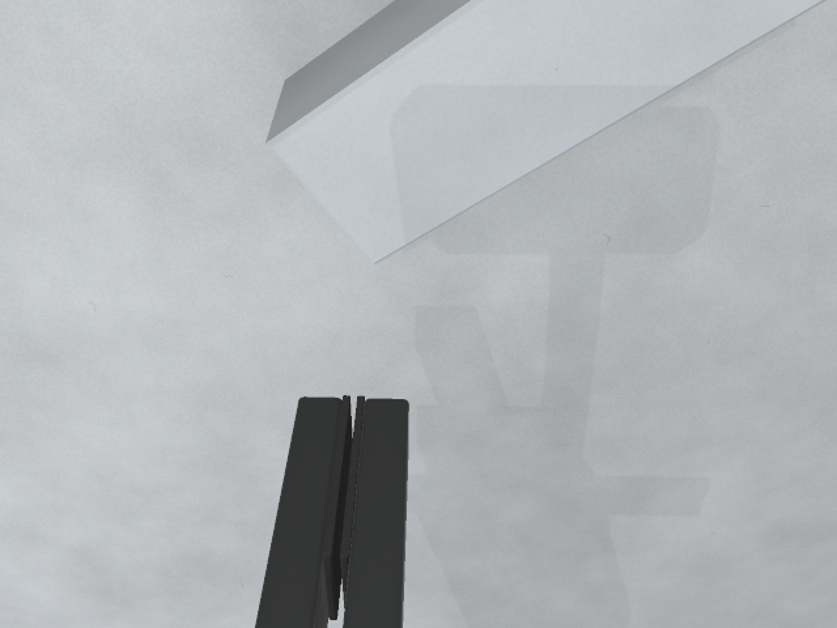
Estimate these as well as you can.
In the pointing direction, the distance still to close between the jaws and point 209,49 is 95 millimetres.
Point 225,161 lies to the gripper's left.
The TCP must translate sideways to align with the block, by 23 millimetres right.
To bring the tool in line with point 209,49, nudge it left.
